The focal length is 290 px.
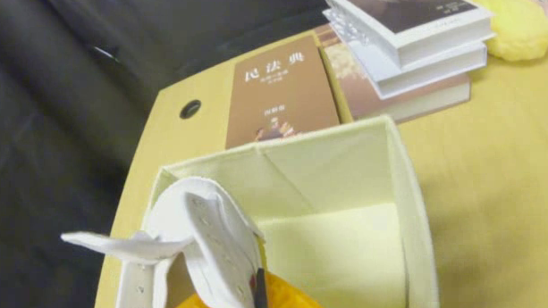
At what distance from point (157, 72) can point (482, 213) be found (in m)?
0.954

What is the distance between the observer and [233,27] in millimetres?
762

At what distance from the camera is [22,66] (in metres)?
0.534

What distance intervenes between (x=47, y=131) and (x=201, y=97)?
423 millimetres

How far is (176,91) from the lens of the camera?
71.7 cm

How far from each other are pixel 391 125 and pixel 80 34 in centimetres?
97.7

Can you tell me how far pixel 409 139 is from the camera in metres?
0.348

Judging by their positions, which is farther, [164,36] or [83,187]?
[164,36]

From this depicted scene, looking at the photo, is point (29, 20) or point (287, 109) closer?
point (287, 109)

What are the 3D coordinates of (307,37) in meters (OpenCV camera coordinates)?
(0.066, -0.253, 0.515)

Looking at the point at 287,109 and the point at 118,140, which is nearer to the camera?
the point at 287,109

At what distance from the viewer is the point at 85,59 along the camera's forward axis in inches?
27.36

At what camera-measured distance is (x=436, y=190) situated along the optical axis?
0.295 m

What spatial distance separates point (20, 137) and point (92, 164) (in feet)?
0.764

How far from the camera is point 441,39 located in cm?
29.3

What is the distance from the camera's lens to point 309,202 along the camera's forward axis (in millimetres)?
290

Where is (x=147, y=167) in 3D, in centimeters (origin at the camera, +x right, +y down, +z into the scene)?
(-26.3, 3.1, 56.9)

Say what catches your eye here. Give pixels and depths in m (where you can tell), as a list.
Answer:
- yellow plush toy (508, 18)
- brown book (280, 89): 0.449 m
- storage box (418, 250)
- wooden table (522, 187)
- white shoe (195, 250): 0.113 m
